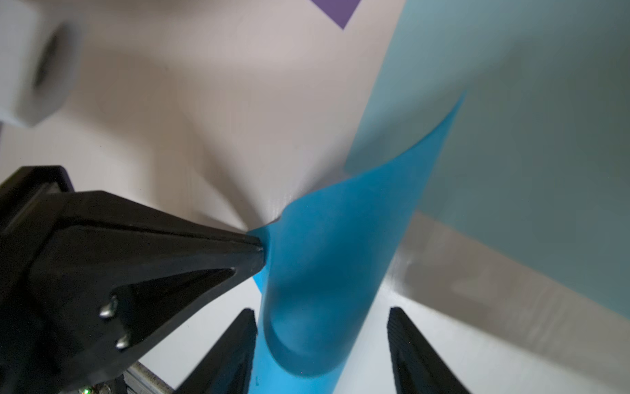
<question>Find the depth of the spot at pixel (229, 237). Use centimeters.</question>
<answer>approx. 11.3cm</answer>
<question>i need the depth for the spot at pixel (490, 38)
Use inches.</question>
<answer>approx. 2.8in</answer>
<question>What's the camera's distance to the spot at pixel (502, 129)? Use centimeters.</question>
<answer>approx. 7.6cm</answer>
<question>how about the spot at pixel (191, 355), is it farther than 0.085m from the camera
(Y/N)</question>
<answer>Y</answer>
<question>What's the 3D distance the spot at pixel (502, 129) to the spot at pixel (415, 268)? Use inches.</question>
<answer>approx. 2.3in</answer>
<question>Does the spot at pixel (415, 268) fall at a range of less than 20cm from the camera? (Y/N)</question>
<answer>Y</answer>
